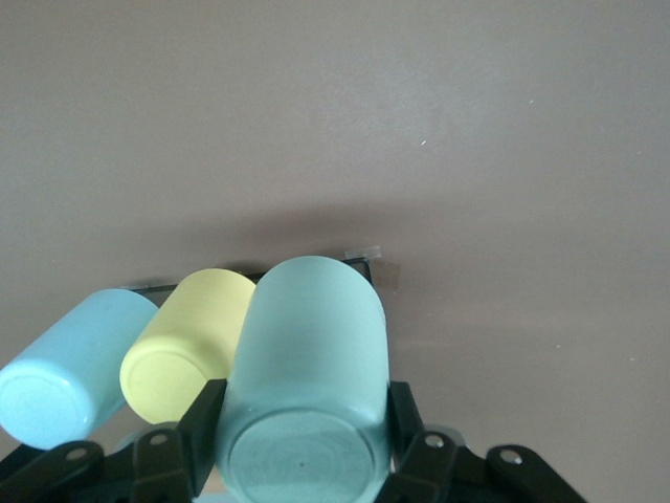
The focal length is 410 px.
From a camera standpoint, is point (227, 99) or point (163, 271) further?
point (163, 271)

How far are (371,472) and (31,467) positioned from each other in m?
0.091

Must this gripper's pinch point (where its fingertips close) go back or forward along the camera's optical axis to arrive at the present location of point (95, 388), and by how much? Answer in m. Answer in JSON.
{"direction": "forward", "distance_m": 0.060}

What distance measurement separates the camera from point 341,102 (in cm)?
32.7

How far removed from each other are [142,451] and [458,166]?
11.82 inches

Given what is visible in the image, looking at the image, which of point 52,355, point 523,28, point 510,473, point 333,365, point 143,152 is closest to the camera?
point 510,473

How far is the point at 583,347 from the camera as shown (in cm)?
36.6

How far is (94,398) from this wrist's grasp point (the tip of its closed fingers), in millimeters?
139

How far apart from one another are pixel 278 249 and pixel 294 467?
0.247 meters

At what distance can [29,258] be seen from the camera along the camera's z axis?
368 millimetres

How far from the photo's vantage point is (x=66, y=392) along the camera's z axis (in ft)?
0.711

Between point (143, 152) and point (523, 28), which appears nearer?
point (523, 28)

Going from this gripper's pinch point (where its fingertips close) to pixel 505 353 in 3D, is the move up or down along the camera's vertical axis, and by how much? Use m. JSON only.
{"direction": "down", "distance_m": 0.032}

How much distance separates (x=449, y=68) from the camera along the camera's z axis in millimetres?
318

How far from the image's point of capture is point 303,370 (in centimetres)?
12.4

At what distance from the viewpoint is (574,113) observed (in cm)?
32.2

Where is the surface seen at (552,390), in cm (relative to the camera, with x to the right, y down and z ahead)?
(20.1, 12.8, 37.6)

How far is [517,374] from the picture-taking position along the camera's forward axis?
0.374 metres

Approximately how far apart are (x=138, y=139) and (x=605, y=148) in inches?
15.23

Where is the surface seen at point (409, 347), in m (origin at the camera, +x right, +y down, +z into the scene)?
(0.066, 0.087, 0.372)

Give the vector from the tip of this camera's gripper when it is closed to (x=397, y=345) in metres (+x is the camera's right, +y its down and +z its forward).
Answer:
(0.066, 0.025, 0.208)

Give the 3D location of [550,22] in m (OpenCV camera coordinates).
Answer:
(0.163, -0.177, 0.308)

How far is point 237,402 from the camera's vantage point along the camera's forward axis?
122mm

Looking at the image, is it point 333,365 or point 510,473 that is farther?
point 333,365

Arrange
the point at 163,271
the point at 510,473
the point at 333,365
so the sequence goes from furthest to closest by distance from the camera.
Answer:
the point at 163,271
the point at 333,365
the point at 510,473

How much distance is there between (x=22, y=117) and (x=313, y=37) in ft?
0.838
